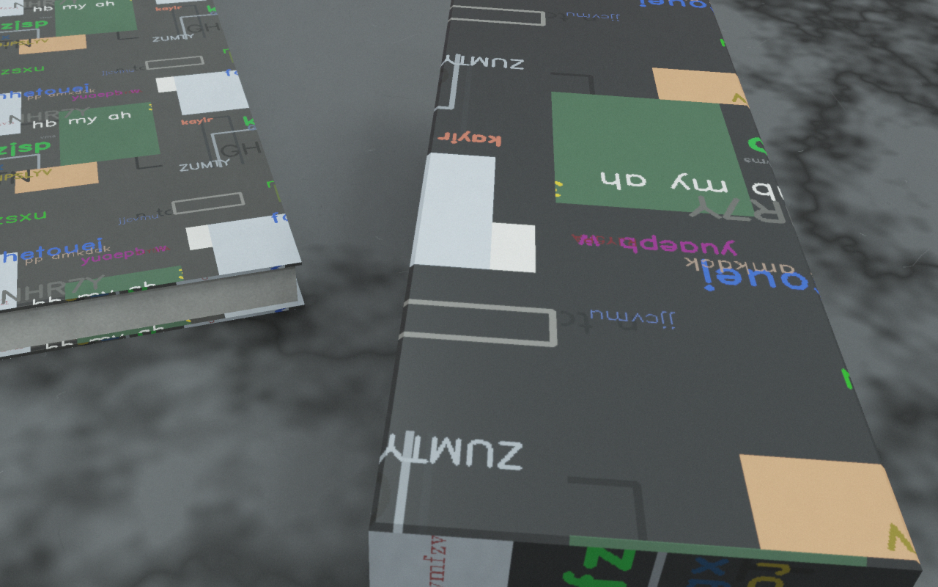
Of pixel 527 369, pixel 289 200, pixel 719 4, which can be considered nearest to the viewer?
pixel 527 369

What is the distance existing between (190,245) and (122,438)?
5.7 cm

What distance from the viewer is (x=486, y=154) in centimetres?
19.1

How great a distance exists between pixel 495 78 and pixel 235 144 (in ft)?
0.369

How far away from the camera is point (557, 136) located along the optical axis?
7.79 inches

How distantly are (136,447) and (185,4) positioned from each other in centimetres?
21.7

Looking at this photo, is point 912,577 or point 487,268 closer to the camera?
point 912,577

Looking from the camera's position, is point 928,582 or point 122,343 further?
point 122,343

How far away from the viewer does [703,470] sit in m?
0.130

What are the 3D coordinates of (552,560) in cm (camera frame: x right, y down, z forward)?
(1.1, 3.4, 12.3)

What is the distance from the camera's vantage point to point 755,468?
131mm

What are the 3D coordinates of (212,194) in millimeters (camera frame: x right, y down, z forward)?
(-74, -28, 275)

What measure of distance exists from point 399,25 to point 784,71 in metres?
0.161

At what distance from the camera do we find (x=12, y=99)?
312mm

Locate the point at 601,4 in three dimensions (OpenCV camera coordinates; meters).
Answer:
(0.035, -0.076, 0.253)

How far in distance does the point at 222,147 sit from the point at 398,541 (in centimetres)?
20.2

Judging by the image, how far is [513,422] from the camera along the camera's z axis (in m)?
0.135

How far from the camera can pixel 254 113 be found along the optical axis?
345 mm

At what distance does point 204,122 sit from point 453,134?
13.9 cm

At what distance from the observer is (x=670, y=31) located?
0.793 feet

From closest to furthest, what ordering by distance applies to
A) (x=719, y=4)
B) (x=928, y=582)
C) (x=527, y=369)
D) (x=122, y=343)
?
(x=527, y=369) < (x=928, y=582) < (x=122, y=343) < (x=719, y=4)

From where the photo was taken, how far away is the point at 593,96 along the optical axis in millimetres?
213
